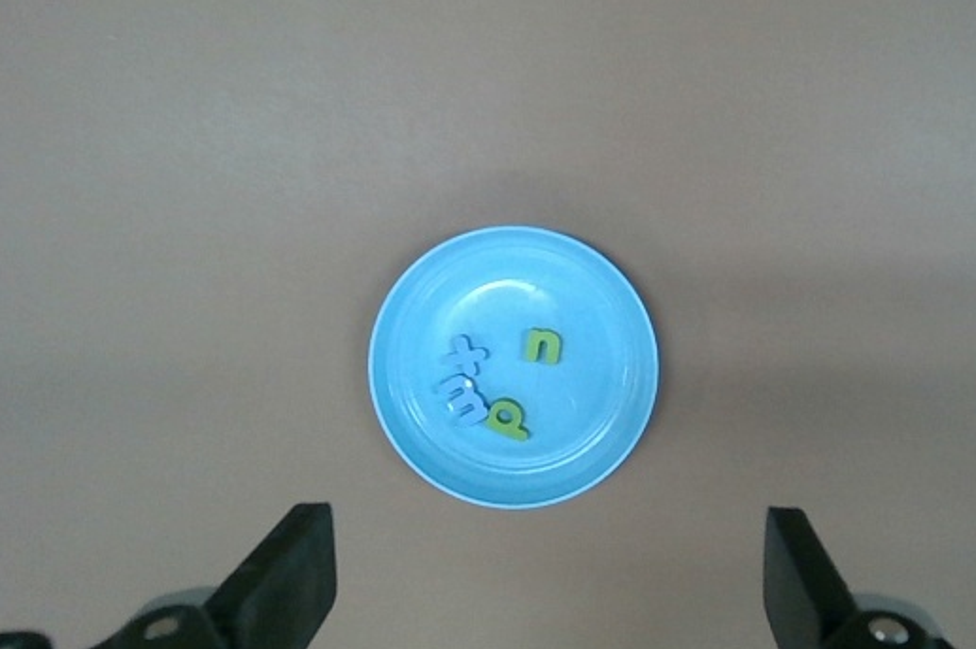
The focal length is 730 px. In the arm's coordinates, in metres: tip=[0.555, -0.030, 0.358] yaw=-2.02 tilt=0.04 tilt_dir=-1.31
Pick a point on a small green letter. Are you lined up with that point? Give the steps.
Small green letter: pixel (544, 344)
Spot straight below the gripper: (565, 329)
Offset right in the picture ~ -0.014 m
Offset up in the picture ~ -0.010 m
Picture right, in the arm's axes = (cos(yaw), sin(yaw)) = (cos(-2.02), sin(-2.02)) = (-0.434, -0.901)
Picture up, in the arm's axes = (-sin(yaw), cos(yaw)) = (0.901, -0.434)
Move = offset right * picture right + offset up * picture up = -0.014 * (-0.434, -0.901) + (-0.010) * (0.901, -0.434) = (-0.003, 0.017) m
New position = tip + move = (0.555, -0.030) + (-0.003, 0.017) = (0.552, -0.013) m
Length of the move = sqrt((-0.003)**2 + 0.017**2) = 0.017 m
Lined up (within 0.02 m)? 0.017 < 0.02, so yes
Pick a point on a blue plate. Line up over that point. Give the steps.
Blue plate: pixel (516, 366)
Spot straight below the gripper: (565, 329)
Offset right in the picture ~ -0.035 m
Offset up in the picture ~ -0.026 m
Picture right, in the arm's axes = (cos(yaw), sin(yaw)) = (cos(-2.02), sin(-2.02)) = (-0.434, -0.901)
Picture up, in the arm's axes = (-sin(yaw), cos(yaw)) = (0.901, -0.434)
Move = offset right * picture right + offset up * picture up = -0.035 * (-0.434, -0.901) + (-0.026) * (0.901, -0.434) = (-0.008, 0.043) m
New position = tip + move = (0.555, -0.030) + (-0.008, 0.043) = (0.547, 0.013) m
Length of the move = sqrt((-0.008)**2 + 0.043**2) = 0.044 m
Lined up already (within 0.02 m)? 0.044 >= 0.02, so no
